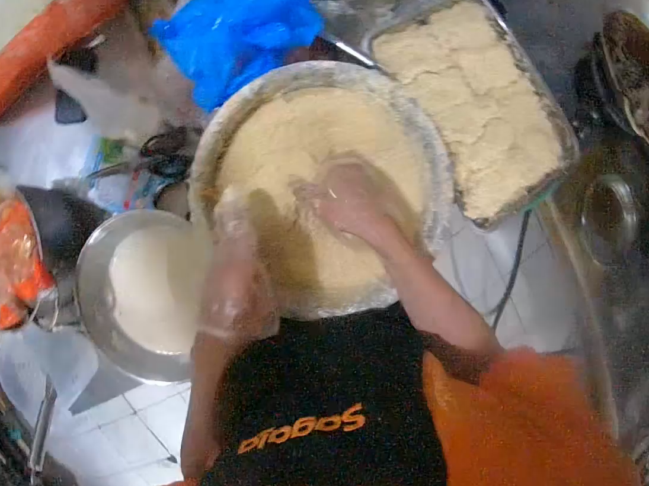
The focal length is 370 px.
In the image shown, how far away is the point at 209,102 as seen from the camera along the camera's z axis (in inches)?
17.54

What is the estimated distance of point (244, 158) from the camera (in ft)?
1.576

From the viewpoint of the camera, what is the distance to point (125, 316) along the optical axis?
549 millimetres

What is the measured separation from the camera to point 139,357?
53.1 centimetres

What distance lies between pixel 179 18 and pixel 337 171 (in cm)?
30.9

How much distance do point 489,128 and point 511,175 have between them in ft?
0.269

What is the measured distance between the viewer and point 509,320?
1.541m

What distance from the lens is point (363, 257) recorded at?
51.3cm

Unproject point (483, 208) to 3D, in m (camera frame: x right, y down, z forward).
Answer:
(0.256, -0.051, 0.546)

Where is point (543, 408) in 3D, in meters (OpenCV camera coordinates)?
(0.211, 0.164, 0.280)

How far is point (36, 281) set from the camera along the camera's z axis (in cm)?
41.3

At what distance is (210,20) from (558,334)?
1856 mm

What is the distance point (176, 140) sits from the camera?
0.529 metres

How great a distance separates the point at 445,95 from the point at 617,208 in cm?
69.9

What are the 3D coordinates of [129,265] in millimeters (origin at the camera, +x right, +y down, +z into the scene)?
(-319, 43, 540)

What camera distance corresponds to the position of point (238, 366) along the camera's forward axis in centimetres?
35.2
